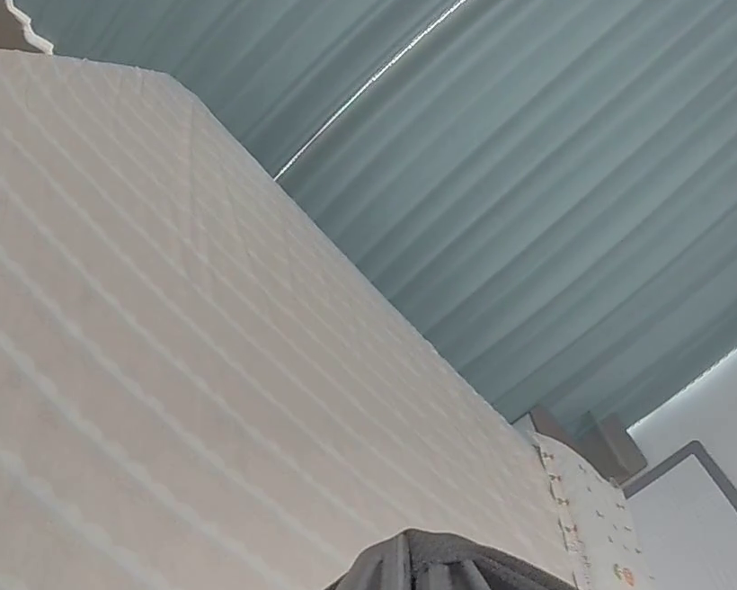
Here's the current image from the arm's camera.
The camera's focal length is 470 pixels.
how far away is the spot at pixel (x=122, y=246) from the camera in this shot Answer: It's about 58.9 cm away.
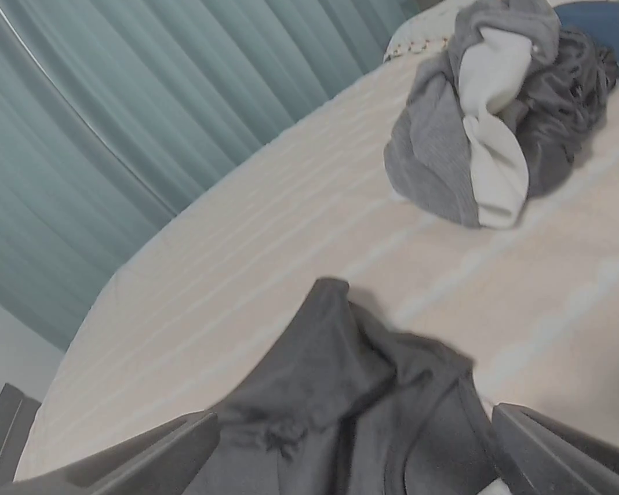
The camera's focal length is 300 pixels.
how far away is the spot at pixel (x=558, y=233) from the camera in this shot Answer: It's about 16.9 cm away.
